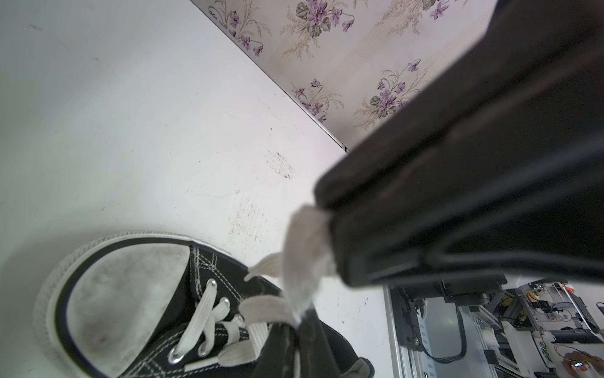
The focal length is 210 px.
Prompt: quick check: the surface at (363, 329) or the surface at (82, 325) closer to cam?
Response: surface at (82, 325)

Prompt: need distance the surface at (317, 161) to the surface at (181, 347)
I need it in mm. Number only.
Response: 308

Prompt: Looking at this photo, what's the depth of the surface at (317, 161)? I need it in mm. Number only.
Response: 381

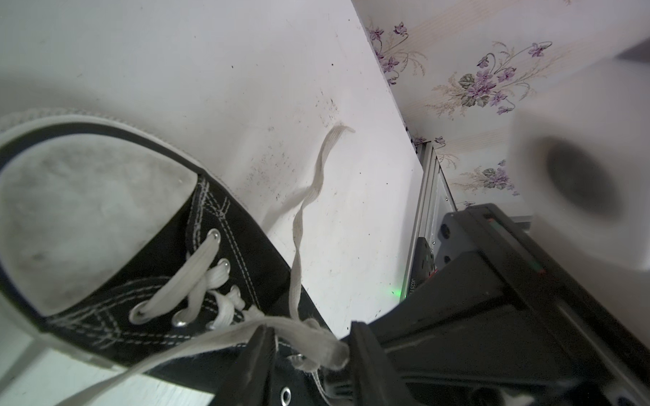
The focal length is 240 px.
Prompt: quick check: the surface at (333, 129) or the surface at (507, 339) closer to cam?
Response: surface at (507, 339)

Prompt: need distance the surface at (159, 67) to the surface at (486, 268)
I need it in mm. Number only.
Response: 194

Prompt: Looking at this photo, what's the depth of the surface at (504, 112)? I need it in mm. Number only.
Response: 459

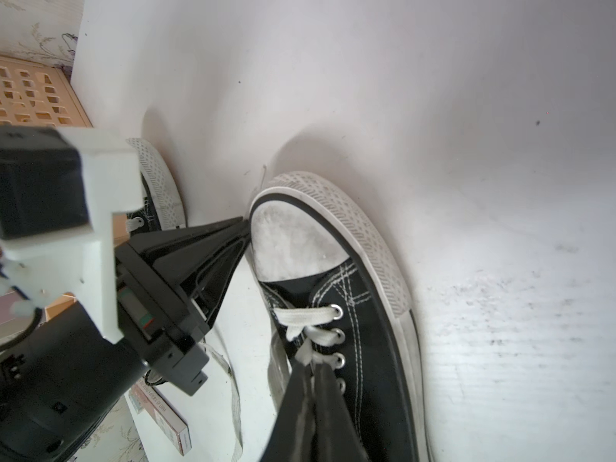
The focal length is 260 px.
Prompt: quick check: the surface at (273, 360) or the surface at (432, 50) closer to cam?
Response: surface at (432, 50)

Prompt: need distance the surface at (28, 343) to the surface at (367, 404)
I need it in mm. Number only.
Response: 180

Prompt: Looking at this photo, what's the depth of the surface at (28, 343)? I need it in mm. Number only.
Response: 126

